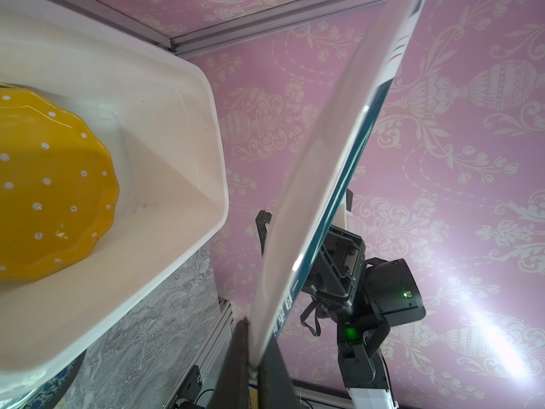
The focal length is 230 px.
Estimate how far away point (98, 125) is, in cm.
37.0
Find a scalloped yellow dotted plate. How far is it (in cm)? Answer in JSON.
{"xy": [24, 185], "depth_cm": 26.1}
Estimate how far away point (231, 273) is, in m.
0.761
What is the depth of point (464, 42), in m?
0.434
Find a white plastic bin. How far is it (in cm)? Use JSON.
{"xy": [8, 331], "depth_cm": 17.5}
